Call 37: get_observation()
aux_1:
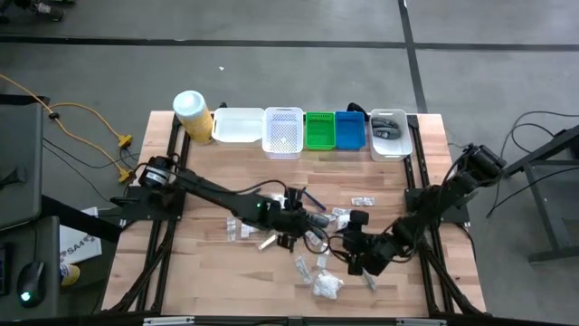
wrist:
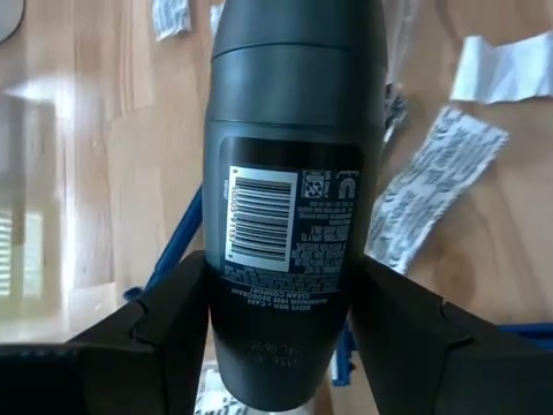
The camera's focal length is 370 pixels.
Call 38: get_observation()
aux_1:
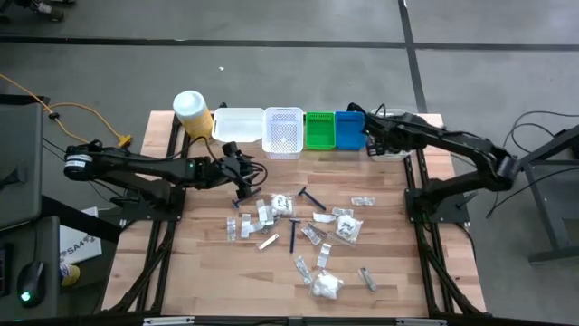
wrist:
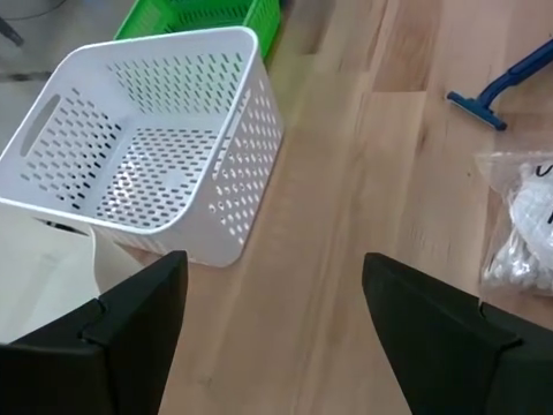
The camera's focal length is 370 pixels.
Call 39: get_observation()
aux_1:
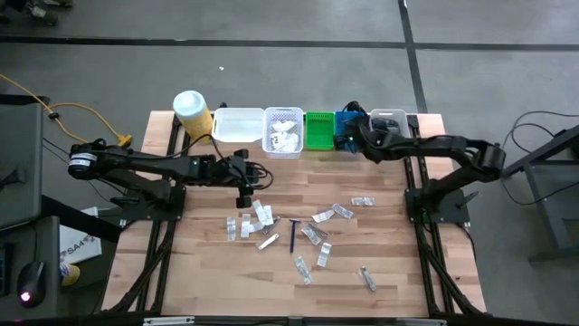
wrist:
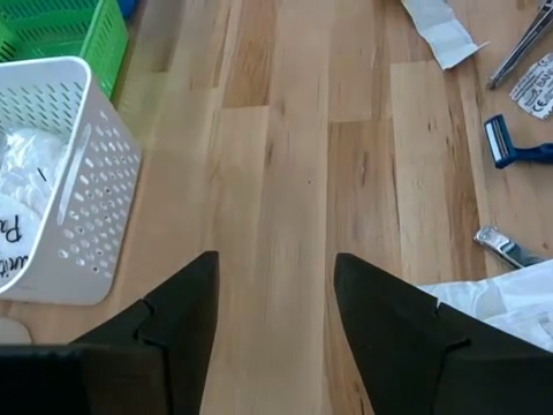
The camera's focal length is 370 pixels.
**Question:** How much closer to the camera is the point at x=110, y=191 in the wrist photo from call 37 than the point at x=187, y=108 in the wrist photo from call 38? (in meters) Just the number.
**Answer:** 0.064

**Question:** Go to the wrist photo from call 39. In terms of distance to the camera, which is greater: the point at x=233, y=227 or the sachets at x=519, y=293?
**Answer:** point at x=233, y=227

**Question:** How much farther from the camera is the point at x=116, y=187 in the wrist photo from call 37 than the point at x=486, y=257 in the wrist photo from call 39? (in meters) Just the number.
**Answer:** 0.037

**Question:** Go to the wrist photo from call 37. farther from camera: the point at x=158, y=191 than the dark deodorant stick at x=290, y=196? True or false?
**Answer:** True

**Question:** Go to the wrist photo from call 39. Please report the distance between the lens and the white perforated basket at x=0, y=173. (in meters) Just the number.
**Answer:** 0.227

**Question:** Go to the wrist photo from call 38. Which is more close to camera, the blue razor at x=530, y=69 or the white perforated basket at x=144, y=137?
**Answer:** blue razor

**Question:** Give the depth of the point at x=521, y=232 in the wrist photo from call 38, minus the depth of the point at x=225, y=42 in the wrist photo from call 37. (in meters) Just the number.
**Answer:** 0.105

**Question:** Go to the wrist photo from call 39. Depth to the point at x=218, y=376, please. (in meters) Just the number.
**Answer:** 0.213

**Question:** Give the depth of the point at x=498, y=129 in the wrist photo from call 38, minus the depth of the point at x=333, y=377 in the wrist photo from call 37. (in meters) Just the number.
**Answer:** 0.074

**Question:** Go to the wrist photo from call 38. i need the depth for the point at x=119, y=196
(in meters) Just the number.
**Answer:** 0.321

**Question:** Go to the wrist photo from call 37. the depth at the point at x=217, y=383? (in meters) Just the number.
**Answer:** 0.185

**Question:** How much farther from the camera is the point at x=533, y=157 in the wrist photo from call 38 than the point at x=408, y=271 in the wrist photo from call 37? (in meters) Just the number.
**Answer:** 0.048

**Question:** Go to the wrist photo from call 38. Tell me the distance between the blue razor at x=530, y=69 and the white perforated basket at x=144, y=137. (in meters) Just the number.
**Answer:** 0.301

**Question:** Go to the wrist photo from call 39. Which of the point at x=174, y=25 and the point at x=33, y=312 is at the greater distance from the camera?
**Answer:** point at x=174, y=25

